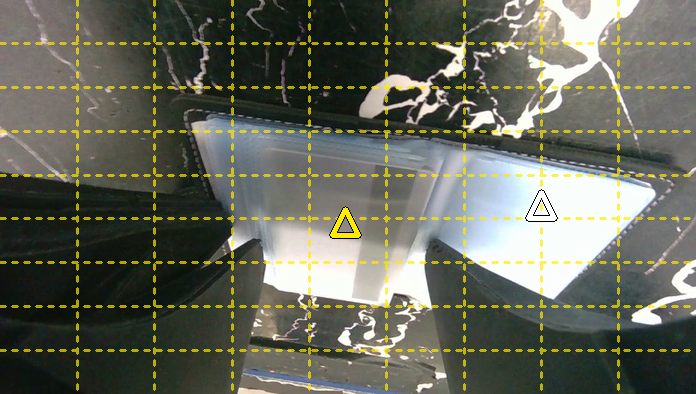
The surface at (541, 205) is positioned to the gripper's right.
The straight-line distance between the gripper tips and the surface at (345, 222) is 0.7 inches.
